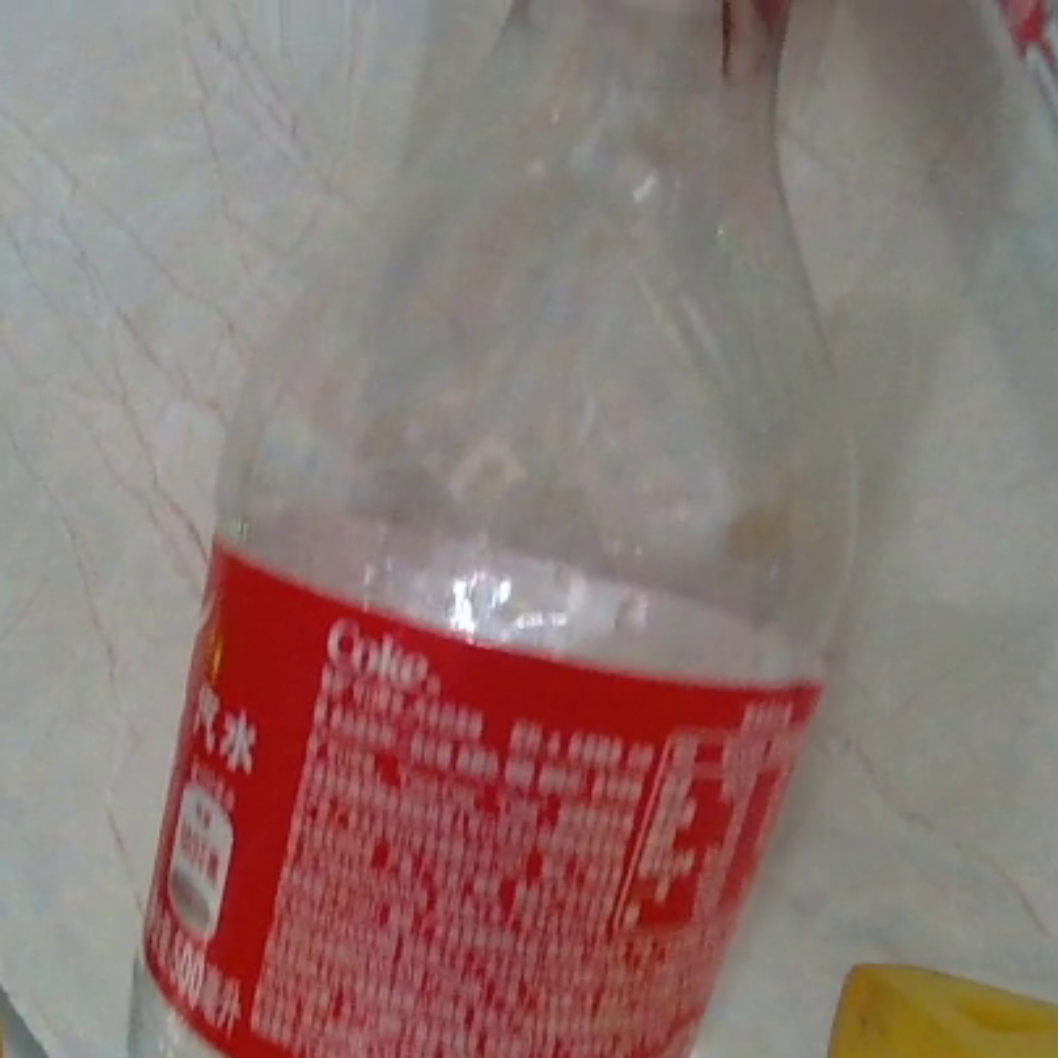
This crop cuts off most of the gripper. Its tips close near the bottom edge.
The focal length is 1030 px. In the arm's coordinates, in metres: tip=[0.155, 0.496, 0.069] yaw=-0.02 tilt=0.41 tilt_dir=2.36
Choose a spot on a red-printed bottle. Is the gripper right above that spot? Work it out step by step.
Red-printed bottle: at (386, 1014)
Going straight down, the gripper lands at: (415, 1020)
Gap right in the picture ≈ -0.001 m
Gap up in the picture ≈ 0.004 m
Picture right, in the arm's axes = (cos(yaw), sin(yaw)) = (cos(-0.02), sin(-0.02)) = (1.000, -0.020)
Picture up, in the arm's axes = (-sin(yaw), cos(yaw)) = (0.020, 1.000)
Move = gap right × picture right + gap up × picture up = -0.001 × (1.000, -0.020) + 0.004 × (0.020, 1.000) = (-0.001, 0.004) m
New position = tip + move = (0.155, 0.496) + (-0.001, 0.004) = (0.154, 0.500) m
Length of the move = √((-0.001)² + 0.004²) = 0.004 m
Lined up (within 0.02 m)? 0.004 < 0.02, so yes
